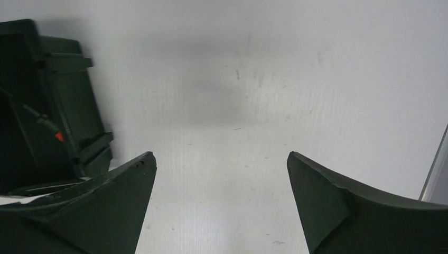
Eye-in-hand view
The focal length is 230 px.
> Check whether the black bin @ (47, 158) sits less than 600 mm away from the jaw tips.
yes
